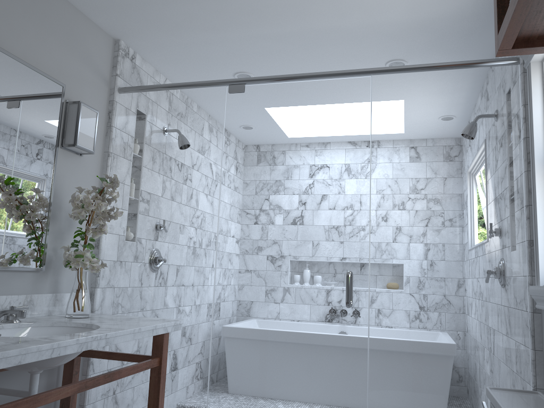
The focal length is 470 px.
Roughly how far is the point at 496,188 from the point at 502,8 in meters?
4.86

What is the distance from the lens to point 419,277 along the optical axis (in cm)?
633

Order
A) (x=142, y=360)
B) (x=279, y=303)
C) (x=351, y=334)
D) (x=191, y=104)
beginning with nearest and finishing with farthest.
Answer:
1. (x=142, y=360)
2. (x=351, y=334)
3. (x=279, y=303)
4. (x=191, y=104)

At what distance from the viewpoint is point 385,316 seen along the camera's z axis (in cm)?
609

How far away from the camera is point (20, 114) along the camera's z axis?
7.22 ft

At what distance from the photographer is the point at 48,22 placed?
7.89 ft

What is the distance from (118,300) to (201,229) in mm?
1528

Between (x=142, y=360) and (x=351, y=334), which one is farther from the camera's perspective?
(x=351, y=334)

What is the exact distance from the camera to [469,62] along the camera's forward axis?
2370mm

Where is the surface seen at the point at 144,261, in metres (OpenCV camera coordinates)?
(-1.52, 0.69, 5.63)

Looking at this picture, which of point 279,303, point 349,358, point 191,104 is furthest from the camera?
point 191,104

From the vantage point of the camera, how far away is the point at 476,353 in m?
5.39

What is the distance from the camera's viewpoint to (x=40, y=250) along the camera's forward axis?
232 centimetres

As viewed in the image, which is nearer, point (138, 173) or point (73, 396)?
point (73, 396)

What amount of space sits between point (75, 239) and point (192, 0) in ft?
4.73

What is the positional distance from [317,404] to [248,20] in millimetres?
4058

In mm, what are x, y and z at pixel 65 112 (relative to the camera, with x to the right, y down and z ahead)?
(-1106, -488, 2524)

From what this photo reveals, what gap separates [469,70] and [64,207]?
593 centimetres

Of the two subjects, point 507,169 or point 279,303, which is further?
point 279,303

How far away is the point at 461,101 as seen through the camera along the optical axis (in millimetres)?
6841

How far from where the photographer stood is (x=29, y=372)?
1847 mm

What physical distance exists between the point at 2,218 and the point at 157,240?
3.78 metres

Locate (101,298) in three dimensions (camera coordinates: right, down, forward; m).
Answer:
(-1.90, 1.05, 5.26)
